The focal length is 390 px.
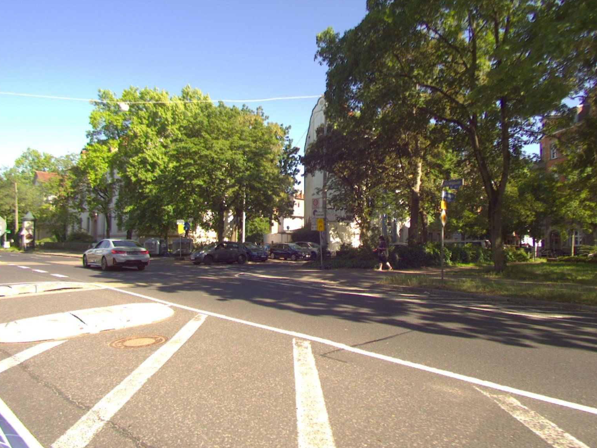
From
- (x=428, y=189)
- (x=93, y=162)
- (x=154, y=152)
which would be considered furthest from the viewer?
(x=93, y=162)

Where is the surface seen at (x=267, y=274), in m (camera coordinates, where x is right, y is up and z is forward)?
(-1.51, -2.41, 19.15)

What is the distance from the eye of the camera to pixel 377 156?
18.4 meters

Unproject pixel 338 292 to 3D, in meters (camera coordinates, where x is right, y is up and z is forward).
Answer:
(1.26, -2.06, 12.14)

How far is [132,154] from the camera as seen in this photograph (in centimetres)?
4344

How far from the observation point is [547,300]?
10040 millimetres

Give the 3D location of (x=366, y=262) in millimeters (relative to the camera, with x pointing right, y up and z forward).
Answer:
(3653, -2036, 20941)

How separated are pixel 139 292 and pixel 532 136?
58.4 feet

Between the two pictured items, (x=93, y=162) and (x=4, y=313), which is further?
(x=93, y=162)

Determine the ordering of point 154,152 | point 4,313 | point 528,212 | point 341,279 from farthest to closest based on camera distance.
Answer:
point 154,152 → point 528,212 → point 341,279 → point 4,313

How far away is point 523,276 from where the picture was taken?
14199mm

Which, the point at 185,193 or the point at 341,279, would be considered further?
the point at 185,193

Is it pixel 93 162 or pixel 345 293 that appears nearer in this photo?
pixel 345 293

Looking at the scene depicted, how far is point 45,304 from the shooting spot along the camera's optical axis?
8.87 meters

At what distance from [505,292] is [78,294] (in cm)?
1185

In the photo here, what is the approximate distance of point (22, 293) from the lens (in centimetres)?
993

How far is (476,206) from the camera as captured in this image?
3215cm

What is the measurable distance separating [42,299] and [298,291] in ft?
21.9

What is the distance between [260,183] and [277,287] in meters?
14.4

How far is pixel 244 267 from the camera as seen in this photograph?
23537 millimetres

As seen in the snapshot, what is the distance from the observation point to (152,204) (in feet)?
120

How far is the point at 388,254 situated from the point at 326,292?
24.8ft

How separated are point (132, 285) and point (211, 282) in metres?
2.79
